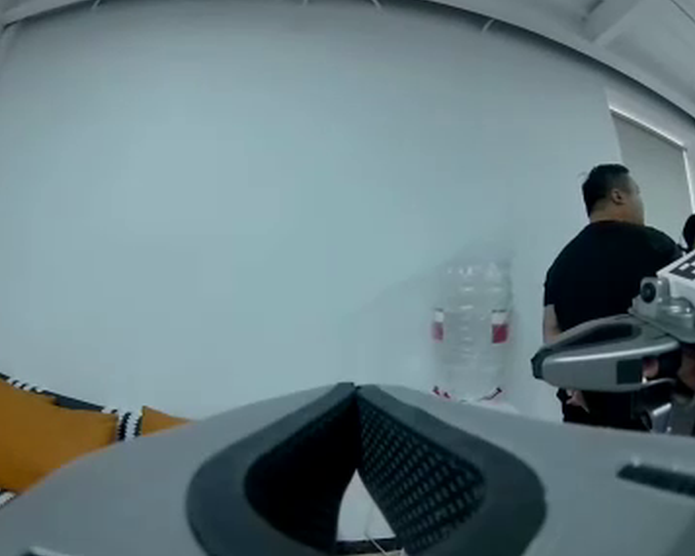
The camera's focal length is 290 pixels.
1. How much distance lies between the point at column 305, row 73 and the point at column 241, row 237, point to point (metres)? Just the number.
0.838
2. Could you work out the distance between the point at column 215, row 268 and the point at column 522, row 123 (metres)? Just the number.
1.690
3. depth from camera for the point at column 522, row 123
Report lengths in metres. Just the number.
1.325
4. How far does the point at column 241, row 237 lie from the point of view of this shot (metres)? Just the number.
1.139
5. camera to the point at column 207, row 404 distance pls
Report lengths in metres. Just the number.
1.087
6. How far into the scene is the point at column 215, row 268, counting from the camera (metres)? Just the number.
1.122
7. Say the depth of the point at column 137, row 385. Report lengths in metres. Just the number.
1.054
